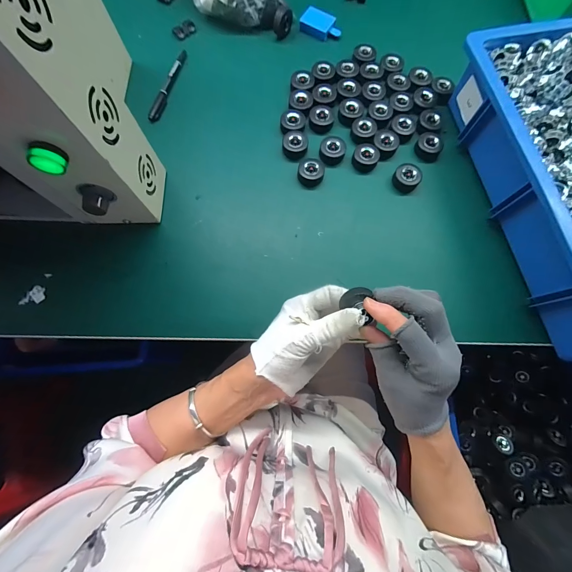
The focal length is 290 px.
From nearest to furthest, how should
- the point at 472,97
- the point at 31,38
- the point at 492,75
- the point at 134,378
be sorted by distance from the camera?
the point at 31,38
the point at 492,75
the point at 472,97
the point at 134,378

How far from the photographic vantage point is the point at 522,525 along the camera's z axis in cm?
47.7

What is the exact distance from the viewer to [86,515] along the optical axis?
22.9 centimetres

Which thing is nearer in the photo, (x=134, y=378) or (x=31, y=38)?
(x=31, y=38)

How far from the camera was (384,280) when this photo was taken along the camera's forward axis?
1.286 feet

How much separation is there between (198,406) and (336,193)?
33.1 centimetres

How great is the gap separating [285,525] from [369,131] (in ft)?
1.575

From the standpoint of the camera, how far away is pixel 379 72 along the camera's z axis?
45.0cm

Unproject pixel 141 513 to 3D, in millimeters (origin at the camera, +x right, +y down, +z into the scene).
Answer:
(-114, 179, 225)

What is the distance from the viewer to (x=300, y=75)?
1.456 feet

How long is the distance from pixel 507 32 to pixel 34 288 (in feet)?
2.310

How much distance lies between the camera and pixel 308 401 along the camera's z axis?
0.458 m

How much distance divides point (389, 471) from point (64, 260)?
1.833ft

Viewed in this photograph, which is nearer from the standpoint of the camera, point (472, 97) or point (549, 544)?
point (472, 97)

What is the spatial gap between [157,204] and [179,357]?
0.587 m

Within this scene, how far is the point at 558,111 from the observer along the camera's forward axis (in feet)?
1.221

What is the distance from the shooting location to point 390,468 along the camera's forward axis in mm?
439

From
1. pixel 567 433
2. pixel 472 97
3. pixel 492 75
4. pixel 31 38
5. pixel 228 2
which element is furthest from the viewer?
pixel 567 433

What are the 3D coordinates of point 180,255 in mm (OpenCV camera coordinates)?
(-142, -41, 386)

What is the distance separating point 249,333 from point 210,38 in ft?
1.624

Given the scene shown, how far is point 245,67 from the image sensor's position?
18.97 inches

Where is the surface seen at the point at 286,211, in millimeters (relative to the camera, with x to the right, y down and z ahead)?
(0, -108, 414)

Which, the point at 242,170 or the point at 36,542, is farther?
the point at 242,170
